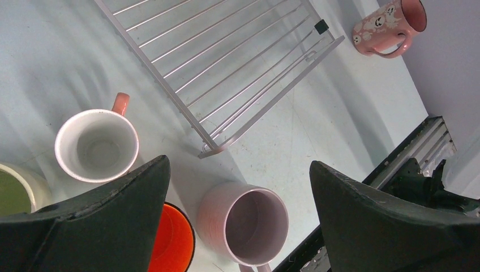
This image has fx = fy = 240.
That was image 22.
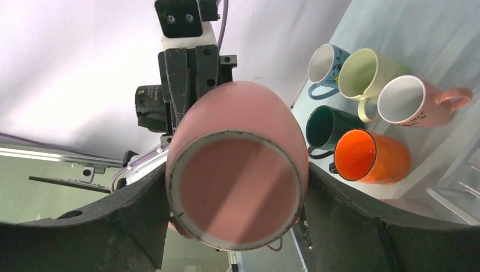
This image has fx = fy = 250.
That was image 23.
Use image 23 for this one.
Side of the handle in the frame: right.
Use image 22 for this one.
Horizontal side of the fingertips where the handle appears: left
